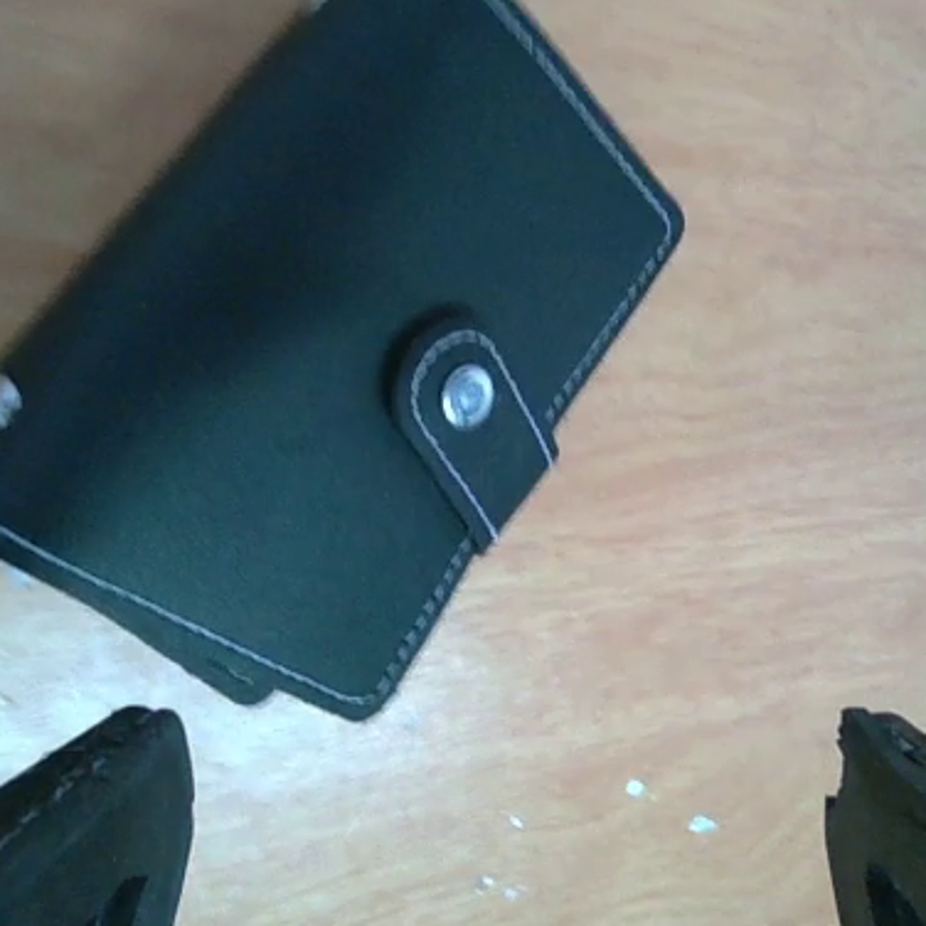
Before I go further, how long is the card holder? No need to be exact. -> approximately 106 millimetres
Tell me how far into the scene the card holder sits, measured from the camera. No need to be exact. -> approximately 138 millimetres
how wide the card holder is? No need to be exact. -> approximately 76 millimetres
